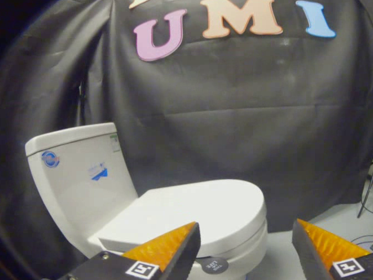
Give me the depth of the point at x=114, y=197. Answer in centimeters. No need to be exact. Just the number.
56
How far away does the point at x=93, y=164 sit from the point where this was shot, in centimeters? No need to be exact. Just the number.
51
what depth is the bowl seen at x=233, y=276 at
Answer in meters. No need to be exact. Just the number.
0.21
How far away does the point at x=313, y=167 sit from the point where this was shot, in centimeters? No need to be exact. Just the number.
63
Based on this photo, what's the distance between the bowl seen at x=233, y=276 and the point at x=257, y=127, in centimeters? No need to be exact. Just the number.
62
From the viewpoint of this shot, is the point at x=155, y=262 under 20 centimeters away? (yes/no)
Yes
